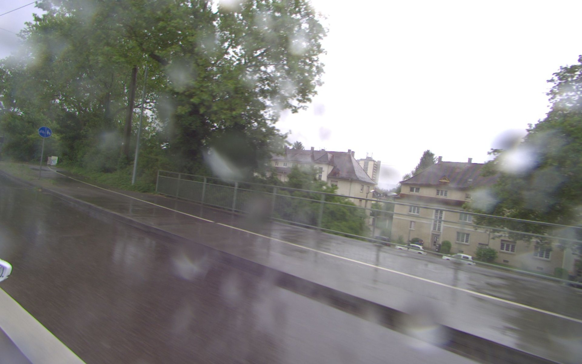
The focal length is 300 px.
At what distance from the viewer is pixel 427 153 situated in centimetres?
7632

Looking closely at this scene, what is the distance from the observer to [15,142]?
43704 millimetres

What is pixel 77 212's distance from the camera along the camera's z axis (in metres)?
9.30

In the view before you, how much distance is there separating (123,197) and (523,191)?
28.0 metres

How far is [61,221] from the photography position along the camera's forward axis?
25.1ft

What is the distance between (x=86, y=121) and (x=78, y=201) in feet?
94.3

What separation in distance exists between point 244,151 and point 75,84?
1543 cm

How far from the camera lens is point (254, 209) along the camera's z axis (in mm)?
14410

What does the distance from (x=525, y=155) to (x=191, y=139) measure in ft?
83.9

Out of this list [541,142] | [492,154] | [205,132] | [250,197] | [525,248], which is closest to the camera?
[250,197]

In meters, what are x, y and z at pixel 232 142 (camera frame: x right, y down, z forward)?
(-3.07, -2.34, 15.22)

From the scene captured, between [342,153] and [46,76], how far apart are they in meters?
49.9

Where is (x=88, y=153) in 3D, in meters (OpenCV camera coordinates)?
(-19.42, -3.36, 28.44)

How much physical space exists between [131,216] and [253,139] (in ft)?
25.8

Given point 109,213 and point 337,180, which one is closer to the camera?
point 109,213

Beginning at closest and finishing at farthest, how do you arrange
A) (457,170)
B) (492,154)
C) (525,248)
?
(492,154)
(525,248)
(457,170)

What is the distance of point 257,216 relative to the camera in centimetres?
1366

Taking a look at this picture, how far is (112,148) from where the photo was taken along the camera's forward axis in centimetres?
2305

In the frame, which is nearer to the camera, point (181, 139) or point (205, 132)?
point (181, 139)

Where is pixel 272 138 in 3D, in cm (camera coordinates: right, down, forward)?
(-112, -281, 1692)

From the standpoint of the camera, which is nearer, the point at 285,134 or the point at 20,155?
the point at 285,134

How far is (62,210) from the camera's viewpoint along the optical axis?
9211 millimetres

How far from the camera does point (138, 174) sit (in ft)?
64.4
